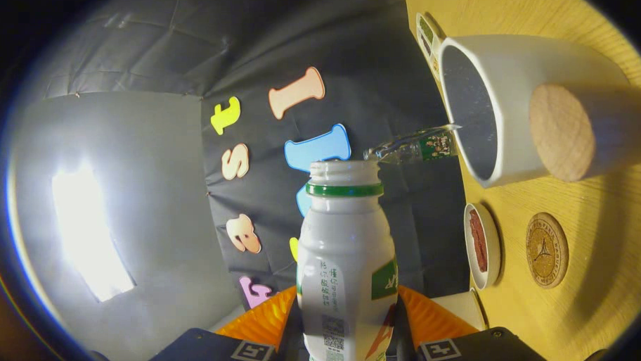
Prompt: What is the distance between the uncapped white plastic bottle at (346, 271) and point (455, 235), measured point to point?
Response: 27.8 in.

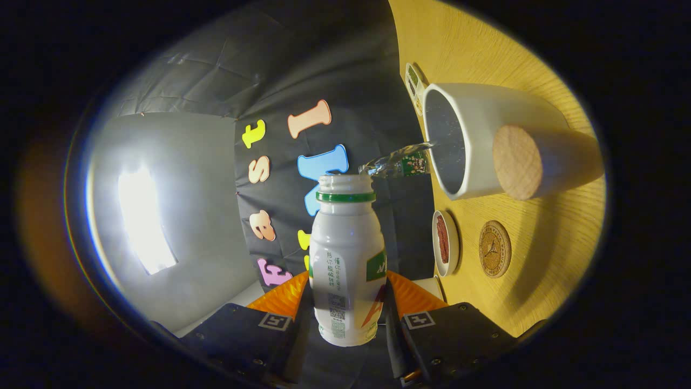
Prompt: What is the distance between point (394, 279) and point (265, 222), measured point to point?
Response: 44.2 in.

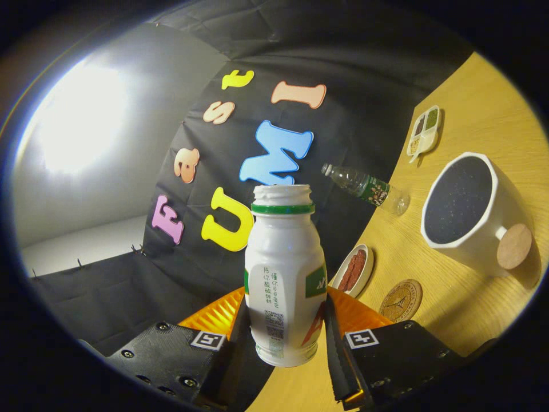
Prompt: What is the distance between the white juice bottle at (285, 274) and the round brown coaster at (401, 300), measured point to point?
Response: 8.6 in.

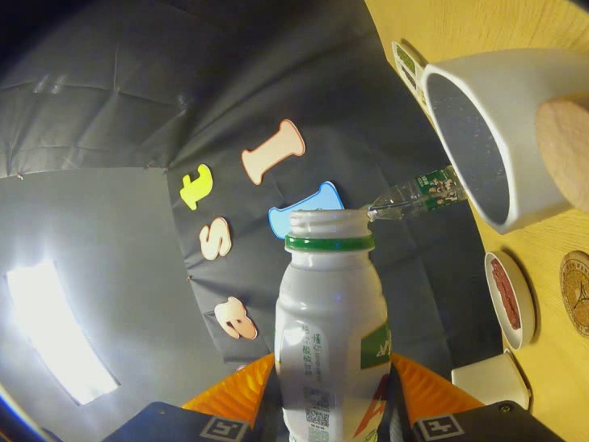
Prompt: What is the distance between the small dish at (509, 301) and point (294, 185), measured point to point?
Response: 31.6 in.

